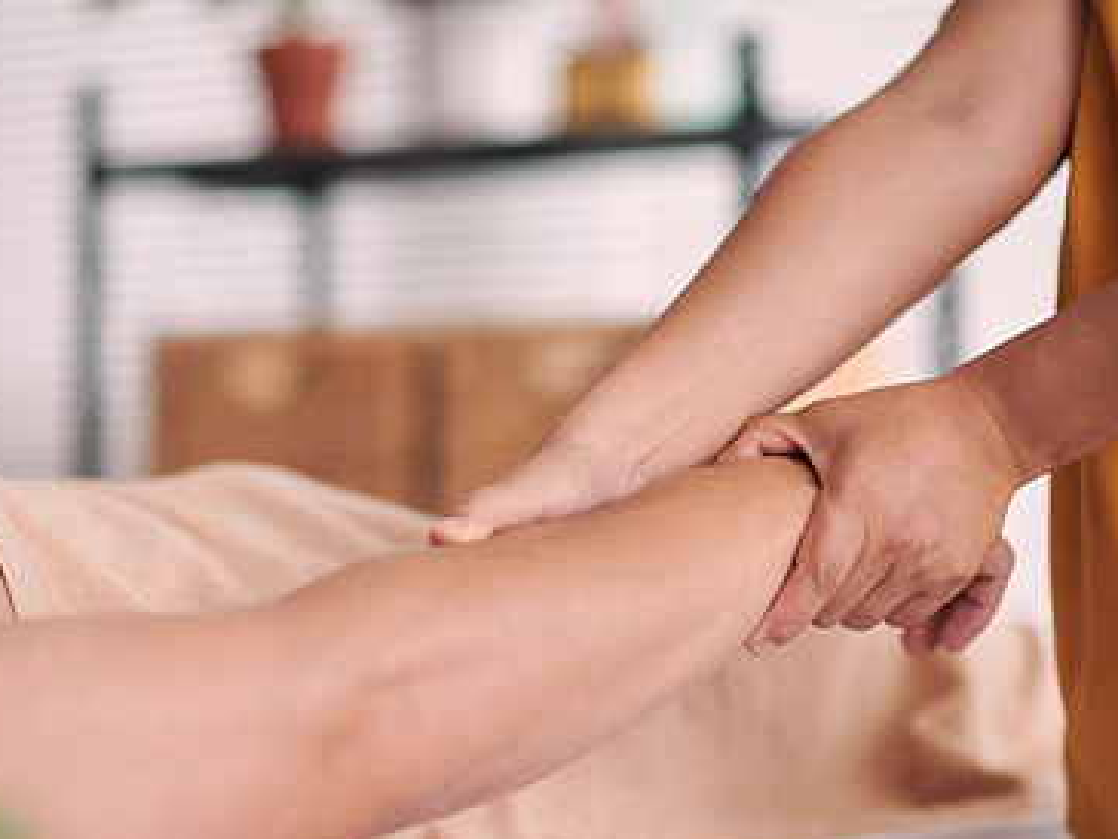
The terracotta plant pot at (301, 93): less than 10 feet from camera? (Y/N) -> Y
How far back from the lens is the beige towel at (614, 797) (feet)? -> Approximately 3.3 feet
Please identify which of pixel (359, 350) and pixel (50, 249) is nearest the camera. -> Pixel (359, 350)
